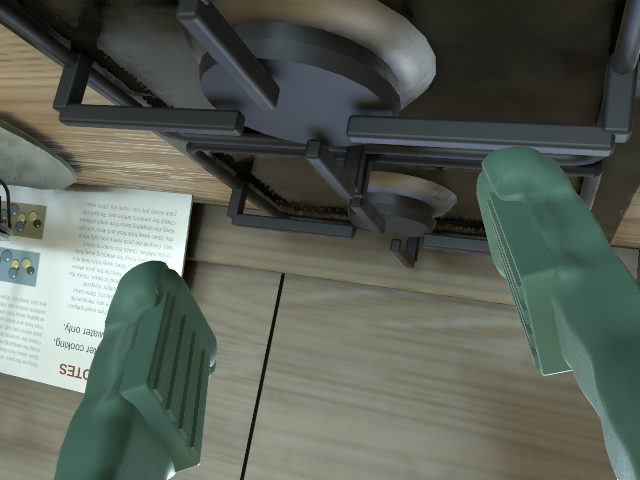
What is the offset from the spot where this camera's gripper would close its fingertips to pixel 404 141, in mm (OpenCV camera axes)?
(30, -45, 106)

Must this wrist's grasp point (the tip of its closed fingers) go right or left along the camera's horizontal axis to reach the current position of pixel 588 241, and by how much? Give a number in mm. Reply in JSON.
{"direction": "right", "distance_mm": 40}

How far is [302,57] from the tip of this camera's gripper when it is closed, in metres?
0.113

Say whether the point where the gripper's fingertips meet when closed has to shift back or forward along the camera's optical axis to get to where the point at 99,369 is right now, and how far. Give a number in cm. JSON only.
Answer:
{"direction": "back", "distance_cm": 2.1}

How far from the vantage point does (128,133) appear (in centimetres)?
45.1

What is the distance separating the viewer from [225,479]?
56.2 centimetres

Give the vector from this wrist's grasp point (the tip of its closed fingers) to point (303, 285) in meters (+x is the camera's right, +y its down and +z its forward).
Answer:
(-0.020, 0.038, 0.449)

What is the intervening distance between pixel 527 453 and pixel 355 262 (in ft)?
0.702

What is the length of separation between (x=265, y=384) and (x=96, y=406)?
48.0cm

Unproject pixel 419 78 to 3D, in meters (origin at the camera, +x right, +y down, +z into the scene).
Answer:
(0.041, -0.067, 0.253)

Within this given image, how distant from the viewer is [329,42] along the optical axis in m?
0.225

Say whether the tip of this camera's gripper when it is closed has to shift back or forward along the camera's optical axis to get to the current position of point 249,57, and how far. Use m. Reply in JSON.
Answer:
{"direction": "forward", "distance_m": 0.075}

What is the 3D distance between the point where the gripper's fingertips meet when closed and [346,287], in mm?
437

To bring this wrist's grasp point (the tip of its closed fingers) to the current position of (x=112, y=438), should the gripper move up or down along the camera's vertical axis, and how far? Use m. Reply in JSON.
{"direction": "down", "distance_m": 0.026}

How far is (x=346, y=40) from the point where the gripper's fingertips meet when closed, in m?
0.122

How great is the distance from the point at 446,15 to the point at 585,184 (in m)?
0.157

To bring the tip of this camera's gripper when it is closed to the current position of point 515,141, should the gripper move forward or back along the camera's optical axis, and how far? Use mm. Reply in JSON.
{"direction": "forward", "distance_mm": 89}

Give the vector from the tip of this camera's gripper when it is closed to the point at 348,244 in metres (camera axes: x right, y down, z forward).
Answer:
(0.023, -0.002, 0.434)

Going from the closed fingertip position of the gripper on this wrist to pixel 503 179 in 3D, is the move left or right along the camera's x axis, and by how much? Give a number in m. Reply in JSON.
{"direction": "right", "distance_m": 0.031}

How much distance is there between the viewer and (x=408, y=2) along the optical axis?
216 mm
